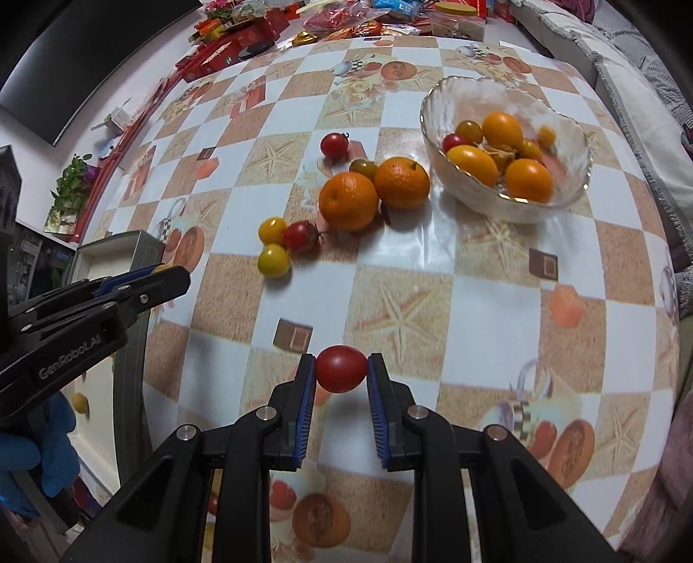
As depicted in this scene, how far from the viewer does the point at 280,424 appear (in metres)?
0.072

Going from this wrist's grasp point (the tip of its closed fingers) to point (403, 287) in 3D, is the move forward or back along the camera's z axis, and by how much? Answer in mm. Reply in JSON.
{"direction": "forward", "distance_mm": 31}

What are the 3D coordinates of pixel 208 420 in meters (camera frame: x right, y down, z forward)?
(-0.101, 0.095, 0.170)

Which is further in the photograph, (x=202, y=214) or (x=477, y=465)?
(x=202, y=214)

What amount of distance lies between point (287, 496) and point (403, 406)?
0.134 metres

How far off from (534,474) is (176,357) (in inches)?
9.41

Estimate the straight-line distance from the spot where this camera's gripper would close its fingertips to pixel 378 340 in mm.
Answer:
36

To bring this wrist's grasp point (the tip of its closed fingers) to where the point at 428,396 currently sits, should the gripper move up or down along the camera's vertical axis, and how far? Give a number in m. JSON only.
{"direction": "down", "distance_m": 0.022}

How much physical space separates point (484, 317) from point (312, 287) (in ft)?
0.364

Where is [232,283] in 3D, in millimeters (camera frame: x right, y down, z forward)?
(-82, -10, 192)

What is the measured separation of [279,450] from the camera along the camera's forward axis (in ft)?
0.203

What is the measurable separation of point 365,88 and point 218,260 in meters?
0.230

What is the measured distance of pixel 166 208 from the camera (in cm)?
24.5

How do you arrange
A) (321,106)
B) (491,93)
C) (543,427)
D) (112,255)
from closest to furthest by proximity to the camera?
(543,427) < (491,93) < (321,106) < (112,255)

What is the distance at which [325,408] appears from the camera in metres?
0.153

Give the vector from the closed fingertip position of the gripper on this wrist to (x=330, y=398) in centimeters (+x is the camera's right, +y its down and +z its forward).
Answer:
(-0.7, 2.6, 2.5)

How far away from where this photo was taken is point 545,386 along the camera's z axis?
0.398 feet

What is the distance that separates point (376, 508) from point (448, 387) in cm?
9.1

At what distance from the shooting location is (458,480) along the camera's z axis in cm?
4.6

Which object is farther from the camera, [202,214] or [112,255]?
[112,255]

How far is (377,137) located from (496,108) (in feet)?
0.355

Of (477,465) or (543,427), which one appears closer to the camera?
(477,465)

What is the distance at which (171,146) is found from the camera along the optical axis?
0.288 metres

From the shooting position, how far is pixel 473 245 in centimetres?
15.6

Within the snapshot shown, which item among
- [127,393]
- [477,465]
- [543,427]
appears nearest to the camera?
[477,465]

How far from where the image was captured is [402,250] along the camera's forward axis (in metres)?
0.166

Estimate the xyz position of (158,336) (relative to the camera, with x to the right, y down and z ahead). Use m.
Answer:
(-0.167, 0.037, 0.202)
